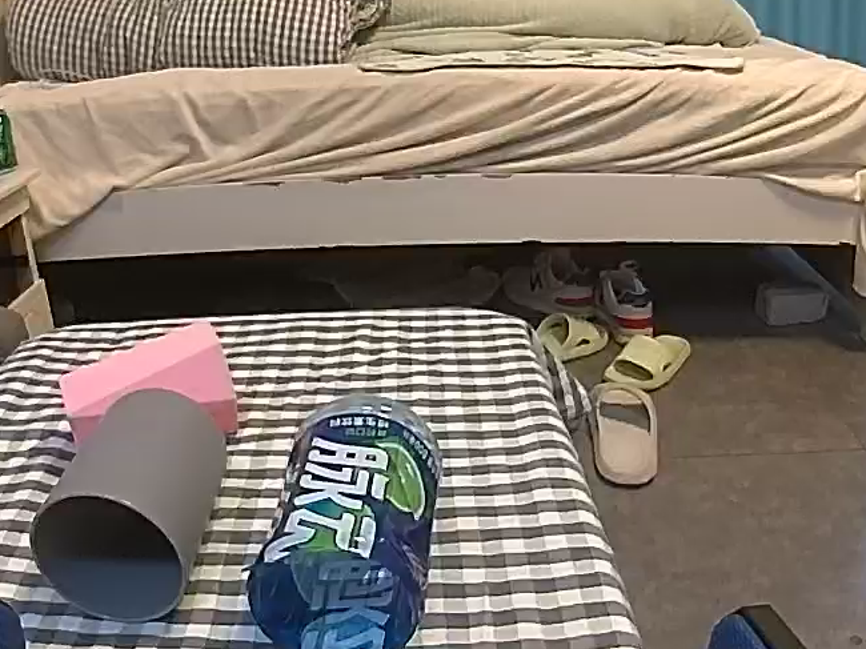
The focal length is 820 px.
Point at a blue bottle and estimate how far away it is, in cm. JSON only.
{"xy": [348, 539], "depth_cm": 29.1}
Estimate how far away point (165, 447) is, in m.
0.361
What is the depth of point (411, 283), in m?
1.804
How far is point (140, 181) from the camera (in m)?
1.540
